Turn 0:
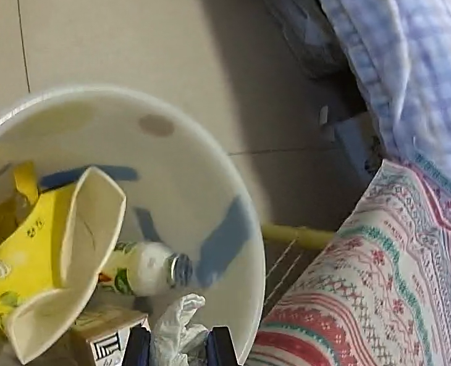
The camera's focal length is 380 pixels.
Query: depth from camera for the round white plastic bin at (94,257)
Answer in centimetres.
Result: About 22.9 centimeters.
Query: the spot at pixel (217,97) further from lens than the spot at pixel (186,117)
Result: yes
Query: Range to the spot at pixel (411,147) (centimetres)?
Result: Around 53.9 centimeters.
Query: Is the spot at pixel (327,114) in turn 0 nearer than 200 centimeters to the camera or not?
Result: yes
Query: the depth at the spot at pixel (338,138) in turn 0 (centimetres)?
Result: It's roughly 96.1 centimeters from the lens.
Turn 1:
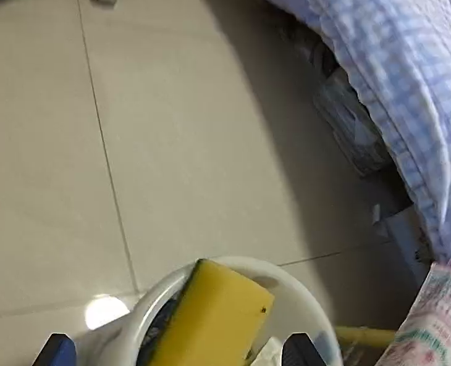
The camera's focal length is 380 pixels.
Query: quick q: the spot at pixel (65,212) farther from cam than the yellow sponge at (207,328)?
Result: yes
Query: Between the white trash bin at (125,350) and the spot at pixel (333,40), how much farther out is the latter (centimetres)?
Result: Around 58.1 centimeters deeper.
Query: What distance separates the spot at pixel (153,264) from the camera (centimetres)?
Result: I'd say 56.5 centimeters.
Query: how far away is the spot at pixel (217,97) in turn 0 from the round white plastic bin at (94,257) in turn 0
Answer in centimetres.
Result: That's roughly 52.8 centimeters.
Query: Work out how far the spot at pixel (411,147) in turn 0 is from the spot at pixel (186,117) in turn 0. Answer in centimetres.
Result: Around 44.3 centimeters, point to point.
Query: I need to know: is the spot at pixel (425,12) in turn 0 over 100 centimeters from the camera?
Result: no
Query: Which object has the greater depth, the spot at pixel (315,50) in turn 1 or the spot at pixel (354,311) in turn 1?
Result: It's the spot at pixel (315,50) in turn 1.
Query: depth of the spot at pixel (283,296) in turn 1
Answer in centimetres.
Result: Somewhere near 28.6 centimeters.
